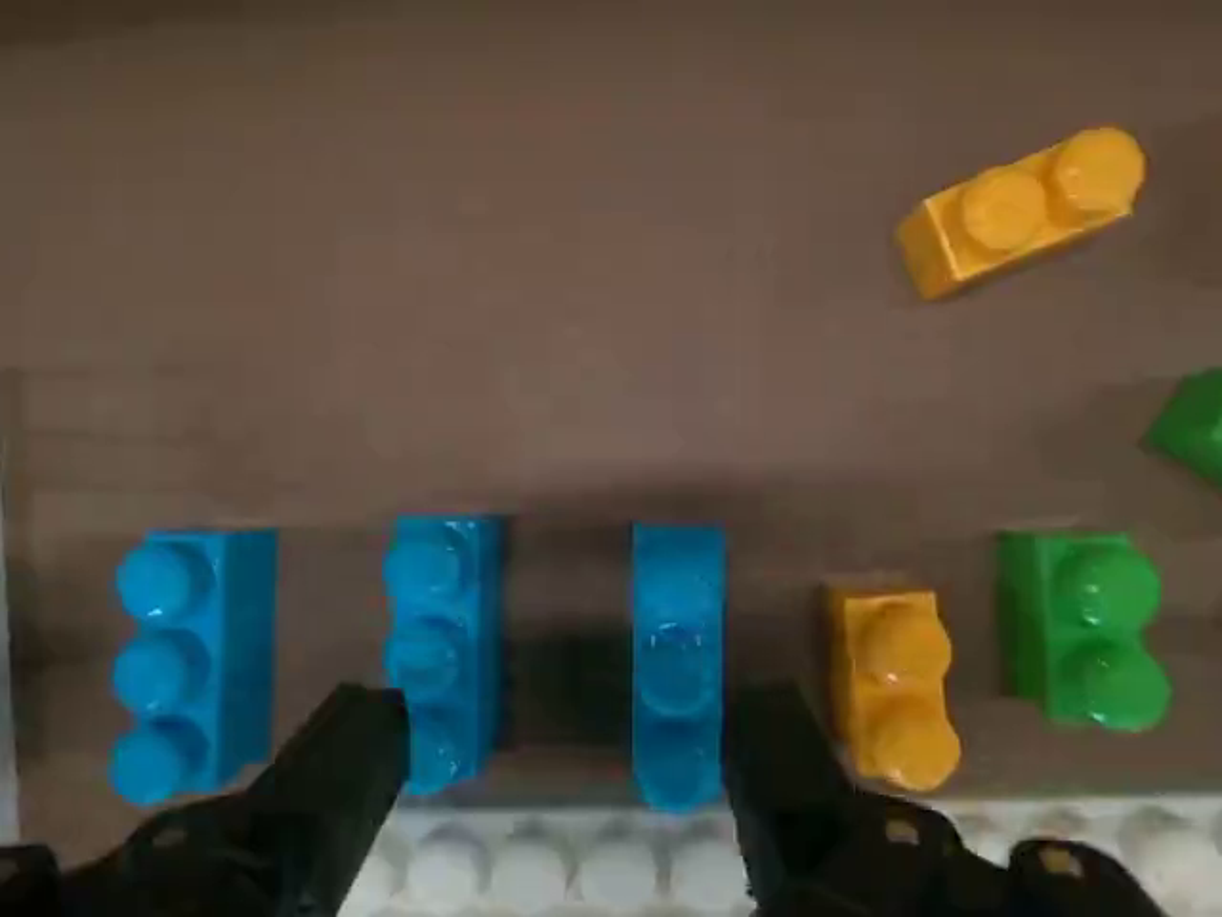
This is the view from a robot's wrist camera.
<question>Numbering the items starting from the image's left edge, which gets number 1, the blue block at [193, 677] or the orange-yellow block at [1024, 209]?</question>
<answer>the blue block</answer>
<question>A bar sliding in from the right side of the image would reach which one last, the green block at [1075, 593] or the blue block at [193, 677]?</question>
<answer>the blue block</answer>
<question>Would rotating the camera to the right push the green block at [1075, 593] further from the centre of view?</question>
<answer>no</answer>
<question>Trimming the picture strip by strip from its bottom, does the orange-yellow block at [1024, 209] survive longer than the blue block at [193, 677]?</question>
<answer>yes</answer>
